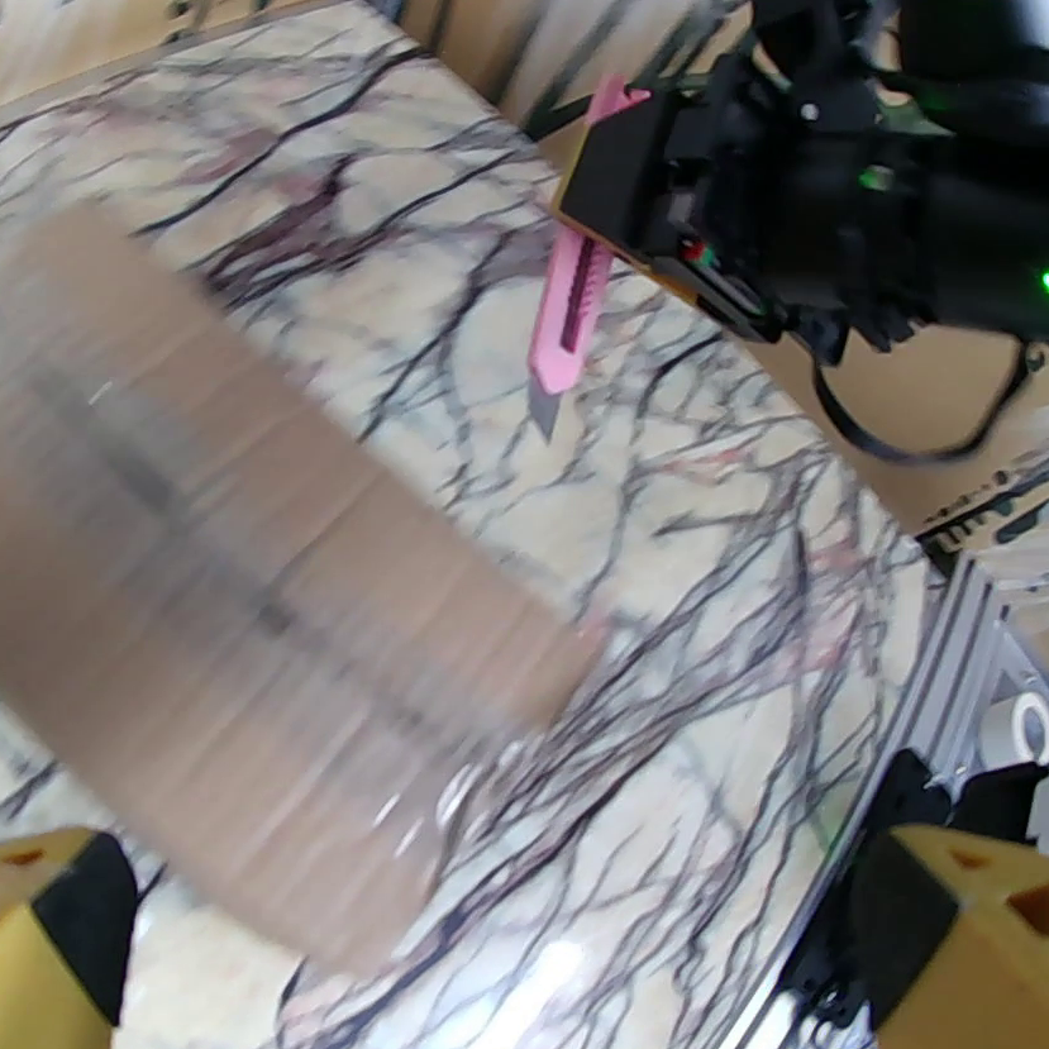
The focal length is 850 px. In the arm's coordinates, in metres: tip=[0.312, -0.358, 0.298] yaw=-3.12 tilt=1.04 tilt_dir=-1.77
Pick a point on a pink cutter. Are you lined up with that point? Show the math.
Pink cutter: at (568, 306)
Where the gripper would land if lowered vertically: (286, 884)
Offset right in the picture ~ 0.082 m
Offset up in the picture ~ 0.198 m
Picture right, in the arm's axes = (cos(yaw), sin(yaw)) = (cos(-3.12), sin(-3.12)) = (-1.000, -0.022)
Picture up, in the arm's axes = (-sin(yaw), cos(yaw)) = (0.022, -1.000)
Move = offset right * picture right + offset up * picture up = 0.082 * (-1.000, -0.022) + 0.198 * (0.022, -1.000) = (-0.078, -0.200) m
Target = tip + move = (0.312, -0.358) + (-0.078, -0.200) = (0.234, -0.558) m
Distance to move = sqrt((-0.078)**2 + (-0.200)**2) = 0.215 m
Lined up (within 0.02 m)? 0.215 >= 0.02, so no
